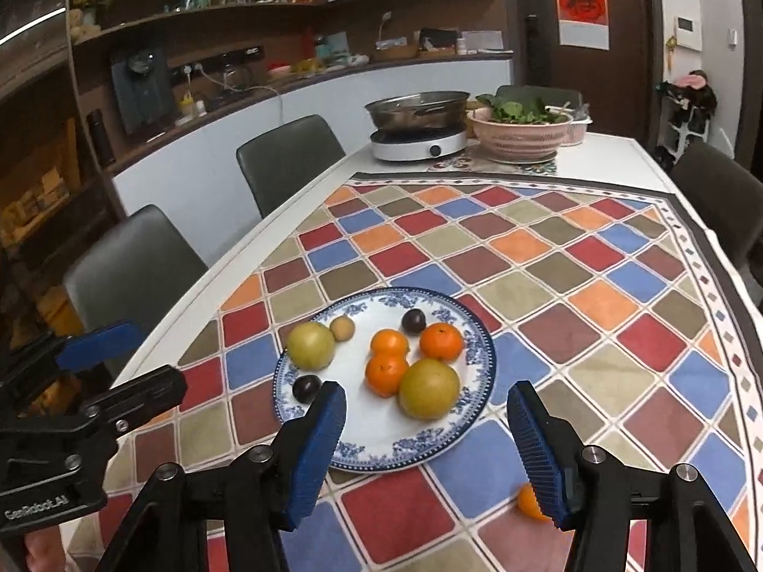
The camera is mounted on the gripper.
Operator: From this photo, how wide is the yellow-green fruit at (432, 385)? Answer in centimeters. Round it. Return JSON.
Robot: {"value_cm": 5}
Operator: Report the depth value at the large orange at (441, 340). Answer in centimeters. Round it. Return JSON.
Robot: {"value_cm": 31}
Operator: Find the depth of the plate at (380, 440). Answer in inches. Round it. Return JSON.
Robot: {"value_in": 10}
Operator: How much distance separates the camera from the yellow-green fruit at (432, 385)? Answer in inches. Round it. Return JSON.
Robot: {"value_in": 10}
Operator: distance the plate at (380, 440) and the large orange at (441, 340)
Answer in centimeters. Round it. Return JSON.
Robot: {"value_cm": 10}
